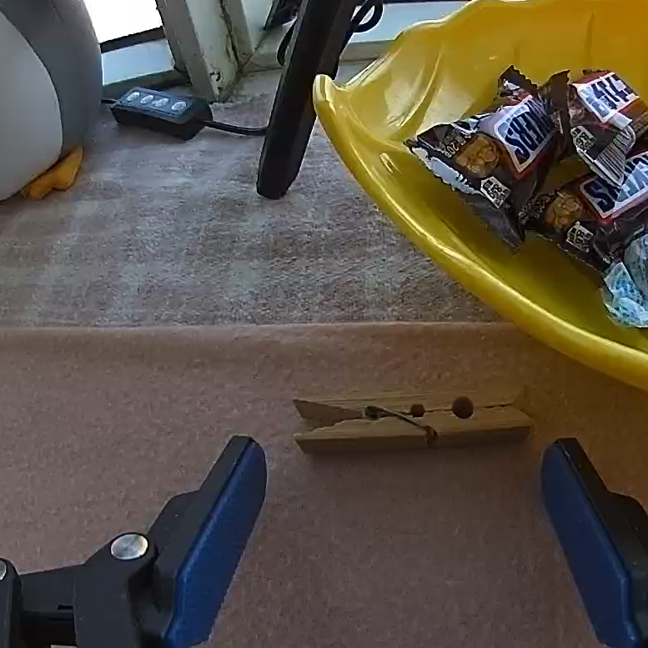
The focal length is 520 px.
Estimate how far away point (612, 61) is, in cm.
20.1
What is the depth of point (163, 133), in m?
0.241
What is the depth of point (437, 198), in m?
0.141
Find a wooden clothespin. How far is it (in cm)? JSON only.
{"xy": [429, 419], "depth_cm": 12.4}
